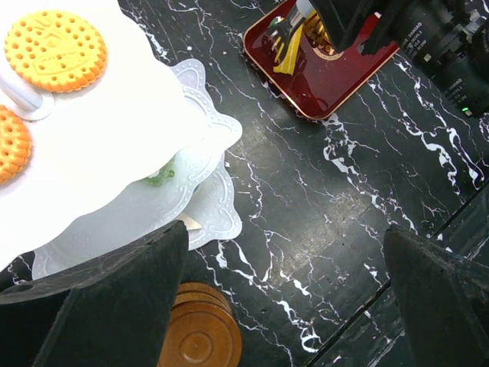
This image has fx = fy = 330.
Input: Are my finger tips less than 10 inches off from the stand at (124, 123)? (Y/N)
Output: Y
